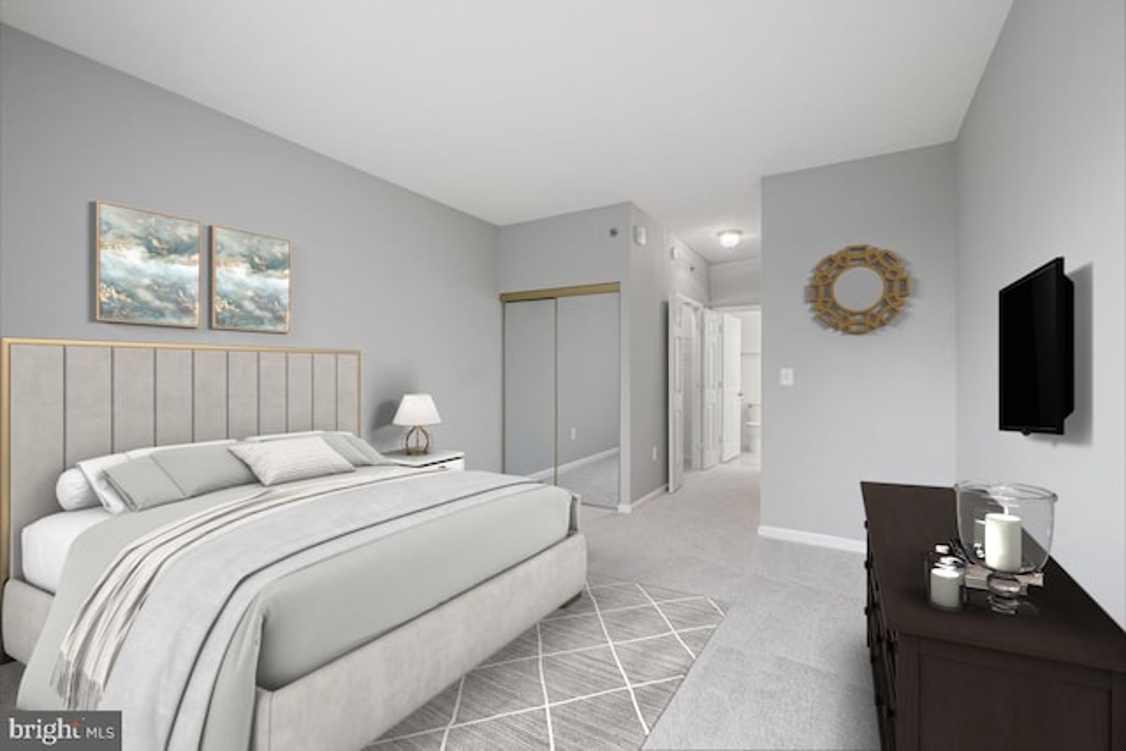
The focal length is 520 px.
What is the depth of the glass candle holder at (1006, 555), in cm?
115.4
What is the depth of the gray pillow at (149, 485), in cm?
224.0
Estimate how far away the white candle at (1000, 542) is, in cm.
113.9
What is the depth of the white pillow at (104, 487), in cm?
225.4
